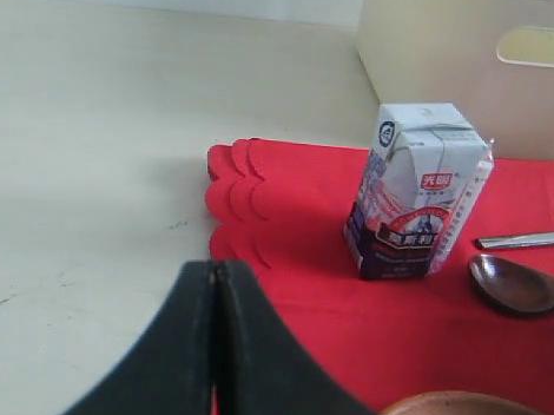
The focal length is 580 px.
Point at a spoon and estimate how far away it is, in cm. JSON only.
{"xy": [519, 289], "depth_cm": 34.9}
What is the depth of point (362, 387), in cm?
29.3
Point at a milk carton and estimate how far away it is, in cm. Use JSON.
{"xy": [427, 169], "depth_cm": 29.6}
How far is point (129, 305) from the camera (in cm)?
33.2
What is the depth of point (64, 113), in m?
0.486
